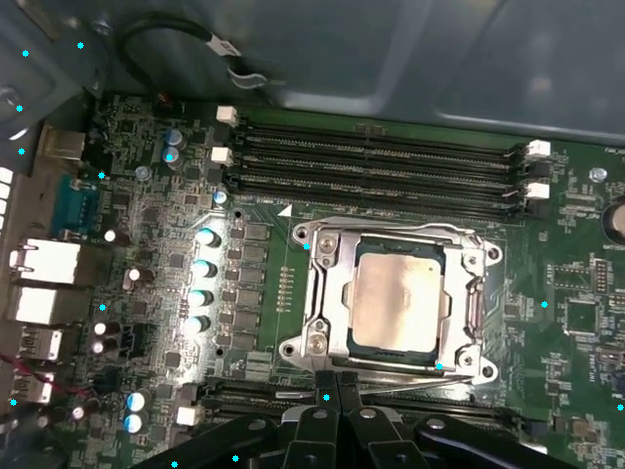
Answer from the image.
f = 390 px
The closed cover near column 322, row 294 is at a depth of one hundred eighty-one millimetres.
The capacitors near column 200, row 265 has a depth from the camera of one hundred seventy-nine millimetres.
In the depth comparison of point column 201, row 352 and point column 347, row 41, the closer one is point column 347, row 41.
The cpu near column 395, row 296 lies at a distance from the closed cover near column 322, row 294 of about thirty-four millimetres.
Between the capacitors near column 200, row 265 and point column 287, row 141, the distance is seventy-four millimetres.
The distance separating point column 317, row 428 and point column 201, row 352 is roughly ninety-four millimetres.
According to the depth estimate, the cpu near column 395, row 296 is one hundred seventy-eight millimetres from the camera.
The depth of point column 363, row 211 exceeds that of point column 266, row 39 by thirty-eight millimetres.
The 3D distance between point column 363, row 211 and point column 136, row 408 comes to one hundred thirty-seven millimetres.
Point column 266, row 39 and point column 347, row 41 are thirty-two millimetres apart.
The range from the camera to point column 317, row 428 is one hundred three millimetres.
